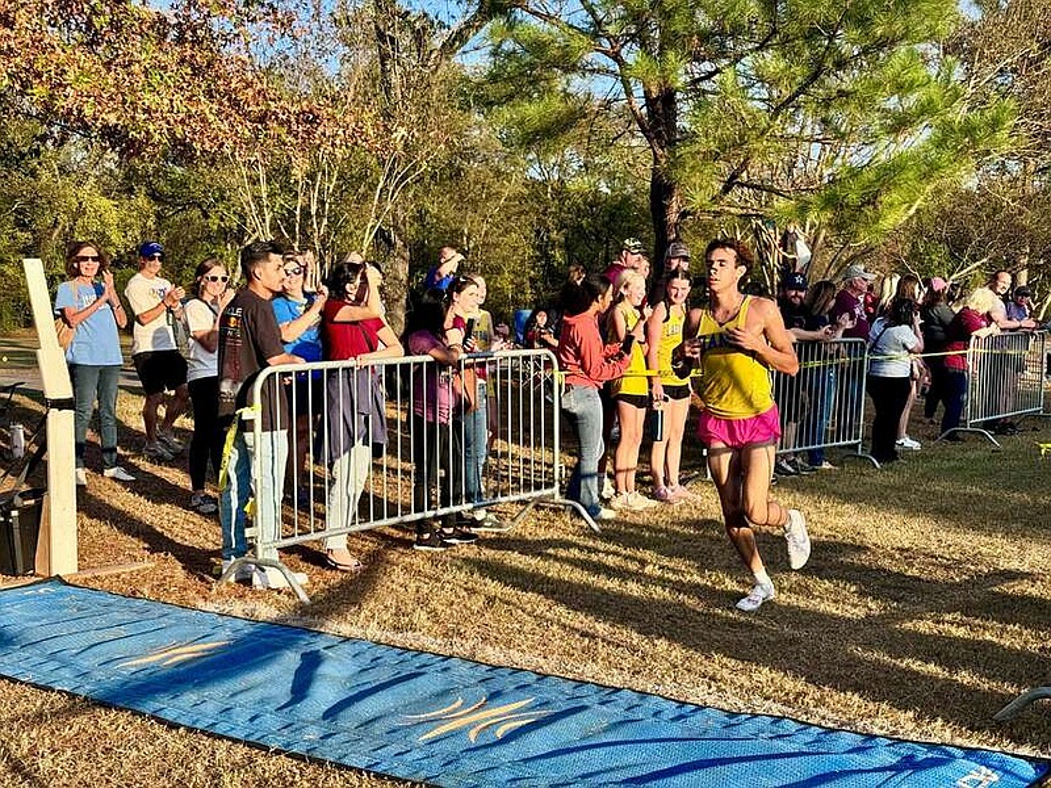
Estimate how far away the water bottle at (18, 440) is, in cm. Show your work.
Opposite edges: (17, 423), (18, 458)
Physical size ≈ 33.9 cm
Size in the image = sqrt((18 - 17)^2 + (458 - 423)^2) = 35 px
Focal length ≈ 1110 px
Depth = focal length * physical size / size in the image = 1110 * 33.9 / 35 = 1075.1 cm
